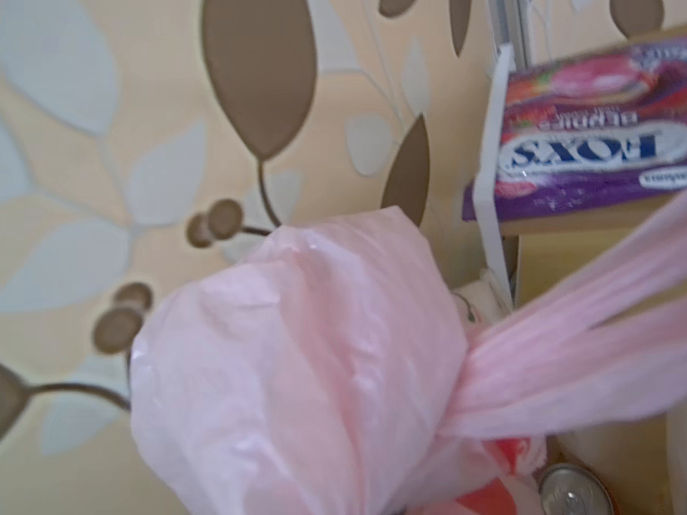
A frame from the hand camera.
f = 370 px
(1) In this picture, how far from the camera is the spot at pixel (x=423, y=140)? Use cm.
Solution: 41.1 centimetres.
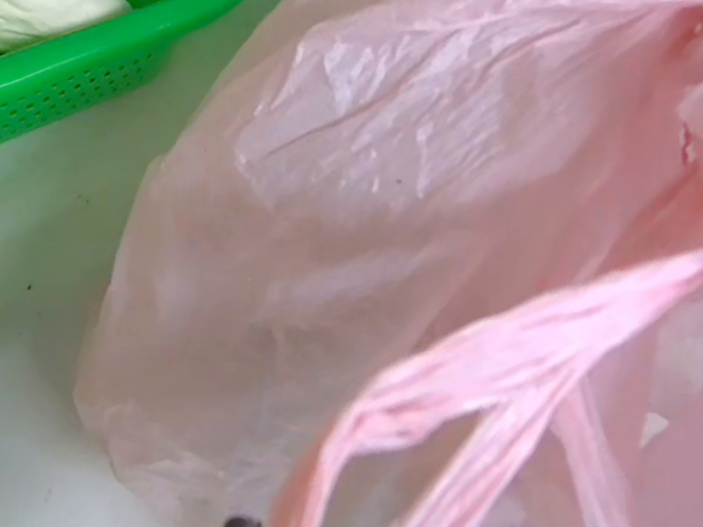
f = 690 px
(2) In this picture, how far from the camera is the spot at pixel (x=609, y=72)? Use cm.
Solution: 13.2 centimetres.
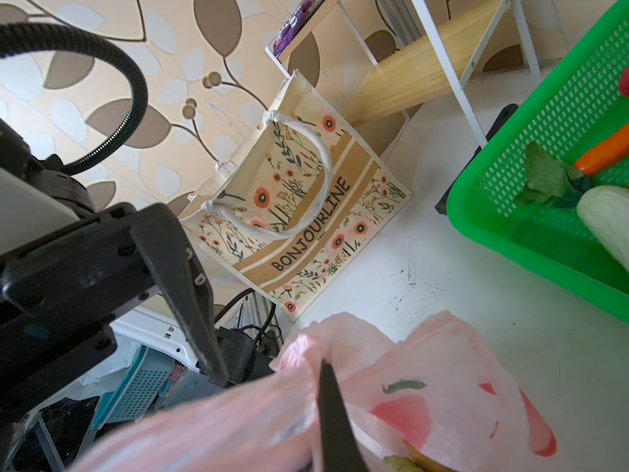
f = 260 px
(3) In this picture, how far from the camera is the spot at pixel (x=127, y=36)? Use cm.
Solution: 51.6 centimetres.
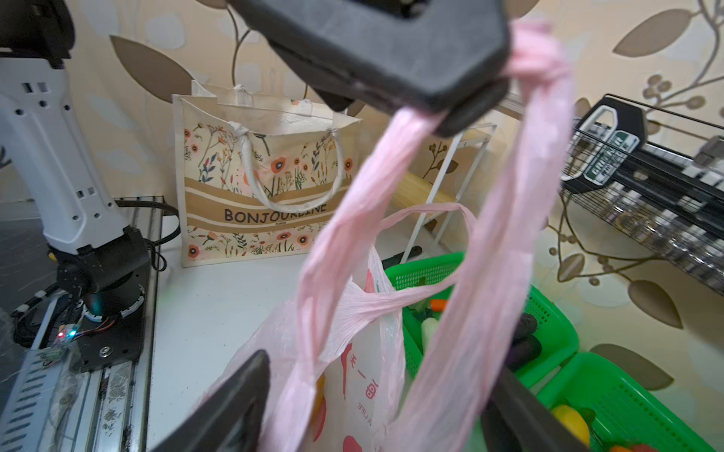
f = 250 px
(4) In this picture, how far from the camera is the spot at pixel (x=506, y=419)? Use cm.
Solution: 6.0 centimetres.
